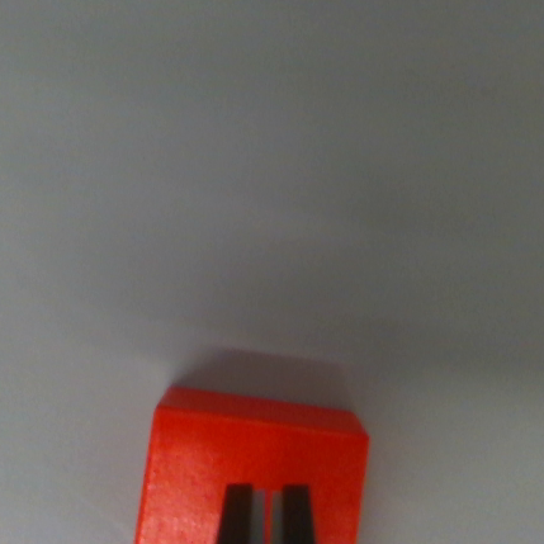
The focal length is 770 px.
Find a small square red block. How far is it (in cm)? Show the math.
Pixel: (212, 439)
Edge pixels: (148, 464), (360, 493)
Apparent size = sqrt((360 - 148)**2 + (493 - 464)**2) = 214 px
Real size ~ 4.3 cm
Distance from the camera = focal length * real size / apparent size = 770 * 4.3 / 214 = 15.5 cm
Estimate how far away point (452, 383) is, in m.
0.18
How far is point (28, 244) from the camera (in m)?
0.17
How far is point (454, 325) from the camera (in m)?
0.18
